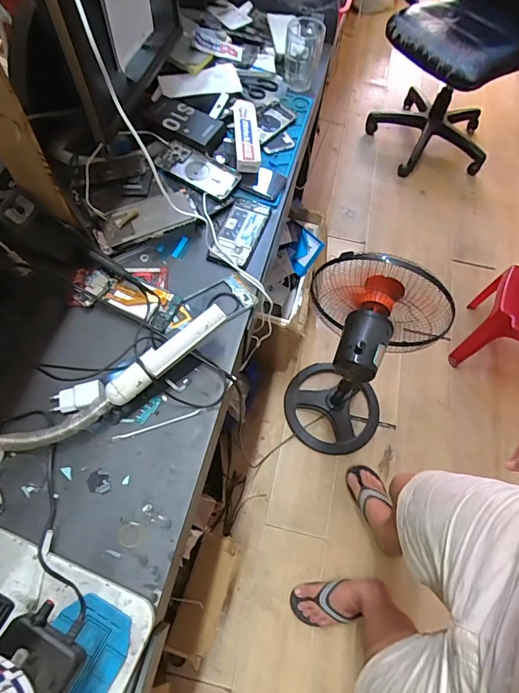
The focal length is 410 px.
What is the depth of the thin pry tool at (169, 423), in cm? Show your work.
Edges: (112, 440), (215, 406)
Actual span across the line of sight ≈ 15.7 cm
Span in pixels = √((215 − 112)² + (440 − 406)²) = 108 px
Distance from the camera = focal length × actual span / span in pixels = 410 × 15.7 / 108 = 59.6 cm
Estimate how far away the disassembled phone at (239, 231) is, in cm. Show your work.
Edges: (250, 202), (221, 263)
Actual span across the line of sight ≈ 12.4 cm
Span in pixels = √((250 − 221)² + (263 − 202)²) = 68 px
Distance from the camera = focal length × actual span / span in pixels = 410 × 12.4 / 68 = 74.8 cm
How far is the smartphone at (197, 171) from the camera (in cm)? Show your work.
Edges: (162, 152), (232, 191)
Actual span across the line of sight ≈ 15.7 cm
Span in pixels = √((232 − 162)² + (191 − 152)²) = 80 px
Distance from the camera = focal length × actual span / span in pixels = 410 × 15.7 / 80 = 80.5 cm
